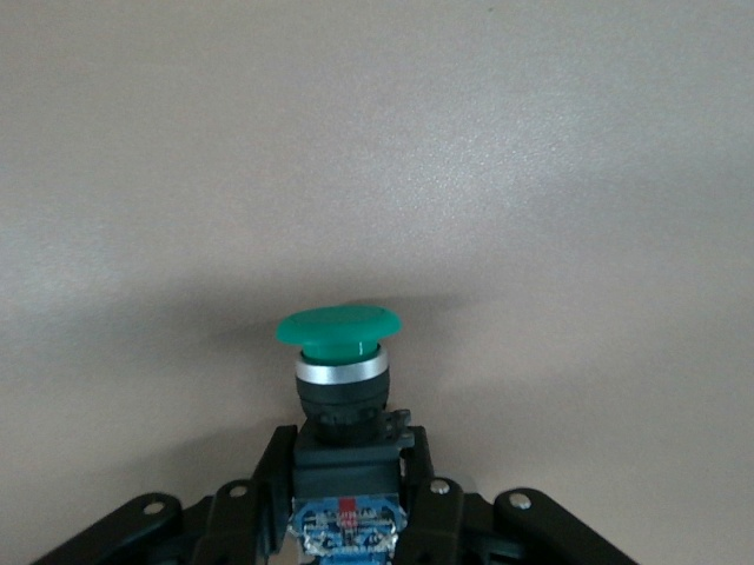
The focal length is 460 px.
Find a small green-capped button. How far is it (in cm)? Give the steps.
Location: (333, 334)
Edge pixels: (282, 342), (399, 327)
Span in pixels = √((399 - 282)² + (342 - 327)²) = 118 px
Real span ≈ 3.6 cm
Distance = focal length × real span / span in pixels = 460 × 3.6 / 118 = 14.0 cm
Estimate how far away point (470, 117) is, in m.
0.161
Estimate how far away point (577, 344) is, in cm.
17.0
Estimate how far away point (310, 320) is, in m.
0.143
